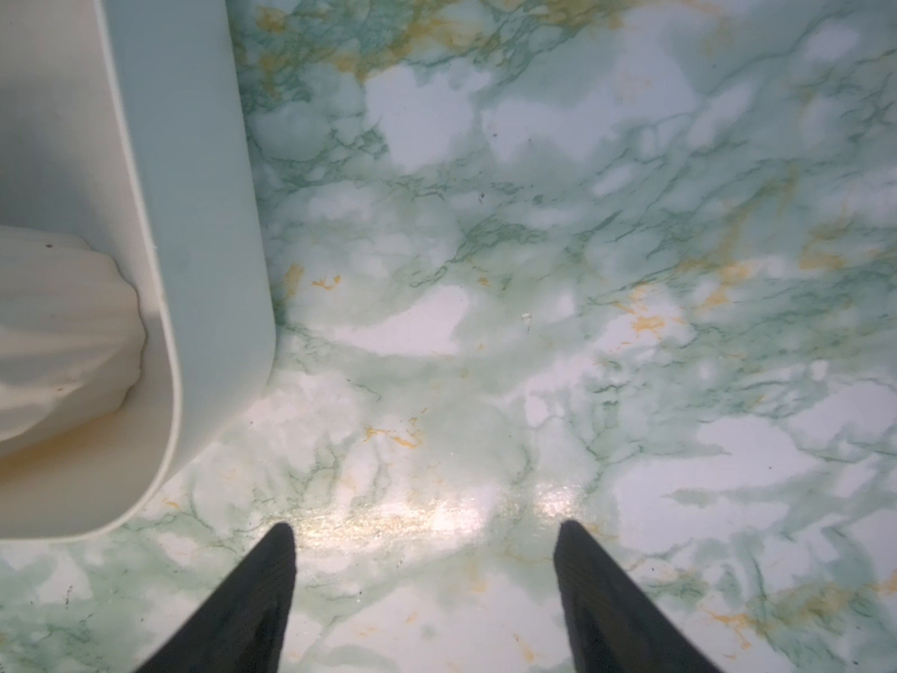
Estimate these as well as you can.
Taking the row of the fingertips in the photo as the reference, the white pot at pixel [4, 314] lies above it.
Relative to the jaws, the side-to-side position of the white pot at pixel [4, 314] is 0.138 metres to the left.
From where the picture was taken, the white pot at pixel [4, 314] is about 0.125 metres away.
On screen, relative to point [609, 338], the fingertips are lower.
